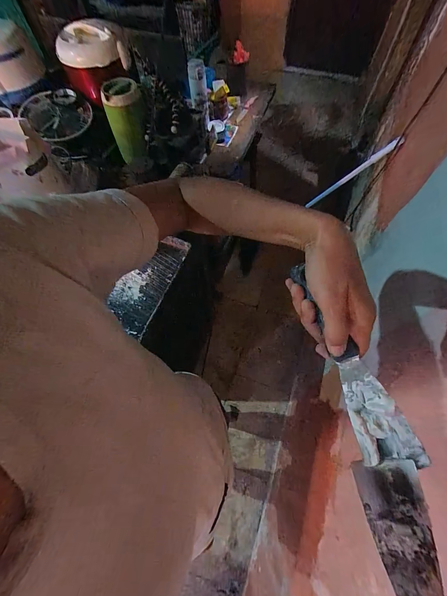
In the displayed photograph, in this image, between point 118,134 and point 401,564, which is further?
point 118,134

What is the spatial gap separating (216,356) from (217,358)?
18mm

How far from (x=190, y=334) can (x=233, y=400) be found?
50.3cm

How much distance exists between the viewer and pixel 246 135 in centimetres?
110.4

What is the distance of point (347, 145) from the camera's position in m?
2.11

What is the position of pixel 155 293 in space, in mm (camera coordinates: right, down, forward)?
(-179, -11, 695)

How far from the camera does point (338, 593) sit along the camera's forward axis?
45.0 cm

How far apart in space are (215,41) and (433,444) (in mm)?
2004

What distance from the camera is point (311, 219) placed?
9.72 inches

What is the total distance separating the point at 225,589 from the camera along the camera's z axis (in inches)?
41.29

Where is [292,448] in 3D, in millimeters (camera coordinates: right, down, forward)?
(322, 697, 1217)

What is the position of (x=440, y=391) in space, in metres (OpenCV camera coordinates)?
(0.290, 0.126, 0.351)

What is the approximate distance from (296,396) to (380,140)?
1.33 meters

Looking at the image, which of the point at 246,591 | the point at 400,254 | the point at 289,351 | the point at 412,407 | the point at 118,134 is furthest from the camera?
the point at 289,351

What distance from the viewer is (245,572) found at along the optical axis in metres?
1.05

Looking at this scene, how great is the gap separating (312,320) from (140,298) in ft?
1.77

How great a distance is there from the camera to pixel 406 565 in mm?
196

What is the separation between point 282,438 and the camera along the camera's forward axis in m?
1.25

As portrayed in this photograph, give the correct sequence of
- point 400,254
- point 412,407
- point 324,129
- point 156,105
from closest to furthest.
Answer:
point 412,407 → point 400,254 → point 156,105 → point 324,129

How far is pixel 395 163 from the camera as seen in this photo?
2.969 ft

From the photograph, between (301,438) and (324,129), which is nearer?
(301,438)

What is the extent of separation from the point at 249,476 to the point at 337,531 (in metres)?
0.80
